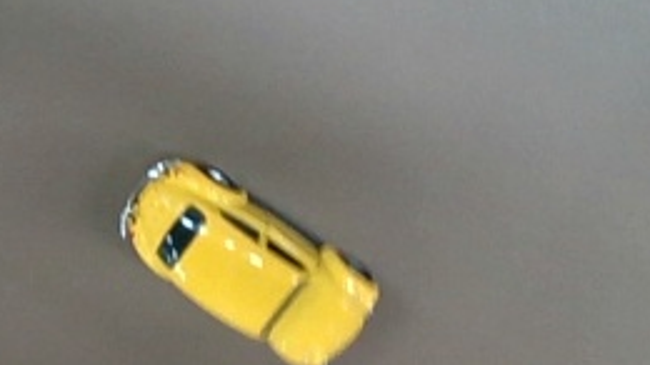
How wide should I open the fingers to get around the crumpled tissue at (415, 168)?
I can't spot any crumpled tissue.
